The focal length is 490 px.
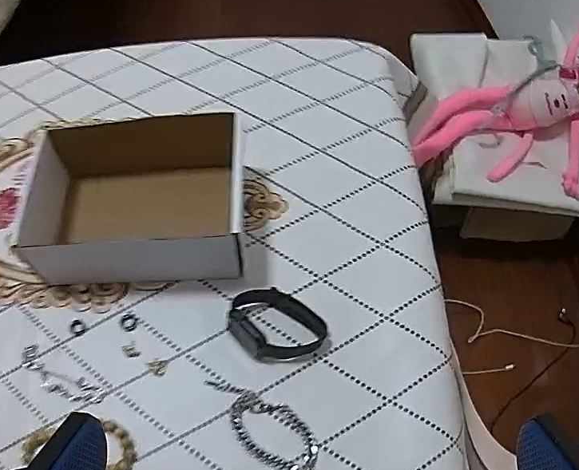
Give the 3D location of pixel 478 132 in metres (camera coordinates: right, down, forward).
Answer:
(0.339, -0.189, 0.832)

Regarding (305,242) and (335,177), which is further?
(335,177)

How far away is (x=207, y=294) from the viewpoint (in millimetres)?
395

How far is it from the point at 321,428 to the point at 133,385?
0.486ft

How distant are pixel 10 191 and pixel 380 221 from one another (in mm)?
366

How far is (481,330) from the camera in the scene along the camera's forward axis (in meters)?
0.84

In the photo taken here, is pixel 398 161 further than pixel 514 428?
No

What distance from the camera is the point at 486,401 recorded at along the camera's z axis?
2.550 feet

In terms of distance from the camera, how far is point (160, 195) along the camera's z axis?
0.44 meters

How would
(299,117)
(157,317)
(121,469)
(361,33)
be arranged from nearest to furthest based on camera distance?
(121,469)
(157,317)
(299,117)
(361,33)

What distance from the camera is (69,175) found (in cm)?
44.5

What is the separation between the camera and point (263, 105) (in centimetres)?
50.2

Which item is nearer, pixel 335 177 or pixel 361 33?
pixel 335 177

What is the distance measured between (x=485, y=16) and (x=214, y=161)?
3.748 ft

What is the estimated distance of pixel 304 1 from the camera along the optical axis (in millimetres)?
1336

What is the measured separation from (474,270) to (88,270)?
0.74 metres

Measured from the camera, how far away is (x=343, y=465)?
0.33 meters

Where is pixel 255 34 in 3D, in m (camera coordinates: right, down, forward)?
(-0.093, -0.537, 1.241)

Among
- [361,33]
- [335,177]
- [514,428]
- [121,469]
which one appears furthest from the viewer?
[361,33]

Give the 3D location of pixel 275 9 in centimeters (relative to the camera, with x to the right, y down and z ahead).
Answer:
(-4.6, -64.5, 130.6)

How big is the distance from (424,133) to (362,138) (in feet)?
1.16

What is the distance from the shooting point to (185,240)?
344 mm

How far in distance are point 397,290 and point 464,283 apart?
546 millimetres
